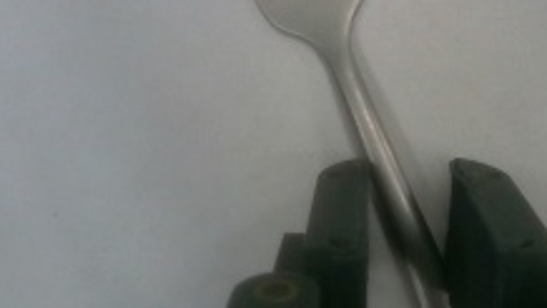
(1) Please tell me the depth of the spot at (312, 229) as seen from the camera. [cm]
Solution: ~7.4 centimeters
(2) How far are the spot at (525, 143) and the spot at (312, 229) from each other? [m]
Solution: ~0.054 meters
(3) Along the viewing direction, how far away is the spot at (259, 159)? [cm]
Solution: ~11.4 centimeters
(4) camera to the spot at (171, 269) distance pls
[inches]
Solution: ~4.6 inches
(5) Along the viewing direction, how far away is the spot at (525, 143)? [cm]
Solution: ~10.3 centimeters
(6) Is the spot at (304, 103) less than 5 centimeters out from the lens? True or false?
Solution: False
